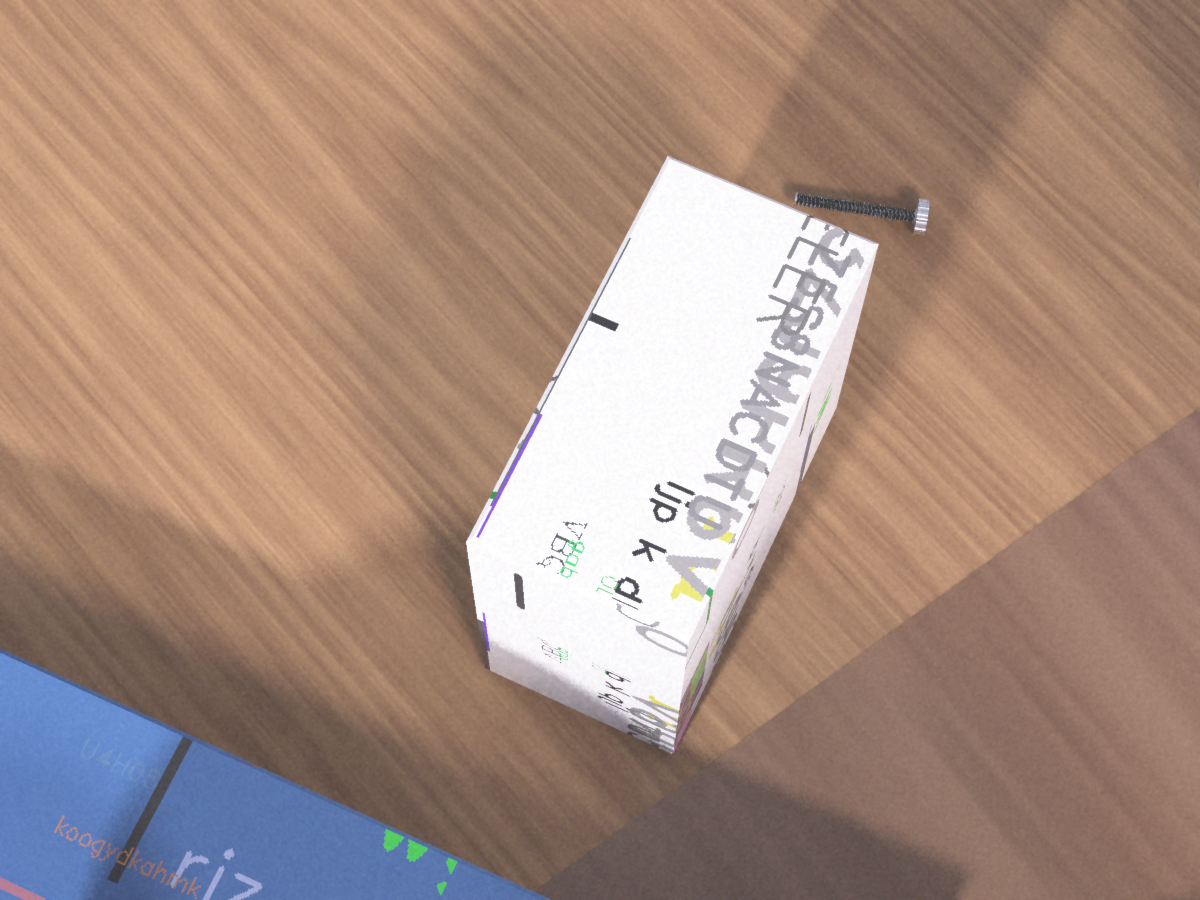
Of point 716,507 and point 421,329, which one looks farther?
point 421,329

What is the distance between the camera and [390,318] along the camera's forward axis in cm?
44.8

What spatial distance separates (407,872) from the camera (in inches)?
14.73

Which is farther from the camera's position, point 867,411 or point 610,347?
point 867,411

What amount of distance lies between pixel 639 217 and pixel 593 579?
6.2 cm

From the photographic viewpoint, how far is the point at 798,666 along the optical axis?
1.388ft

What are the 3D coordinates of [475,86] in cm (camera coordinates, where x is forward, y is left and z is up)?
(46.7, 2.5, 7.3)

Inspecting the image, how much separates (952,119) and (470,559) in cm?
15.8

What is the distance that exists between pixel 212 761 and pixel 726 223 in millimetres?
121

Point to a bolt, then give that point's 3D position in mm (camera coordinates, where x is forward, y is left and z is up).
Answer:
(870,210), at (452, -52, 46)

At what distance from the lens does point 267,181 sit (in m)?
0.459

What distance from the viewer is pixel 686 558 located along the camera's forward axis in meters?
0.356

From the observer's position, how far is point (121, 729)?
15.06 inches

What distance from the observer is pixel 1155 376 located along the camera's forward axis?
17.51 inches

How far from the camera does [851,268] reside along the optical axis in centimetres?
37.4

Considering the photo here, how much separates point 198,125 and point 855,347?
13.7cm

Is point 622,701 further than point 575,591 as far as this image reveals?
Yes

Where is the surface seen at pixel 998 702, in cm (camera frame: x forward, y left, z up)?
(42.1, -7.2, -4.6)
